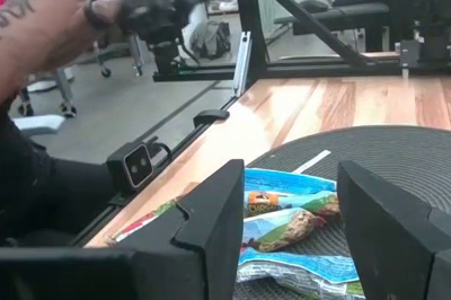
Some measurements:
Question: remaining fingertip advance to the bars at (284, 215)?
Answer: Around 17.0 centimetres to go.

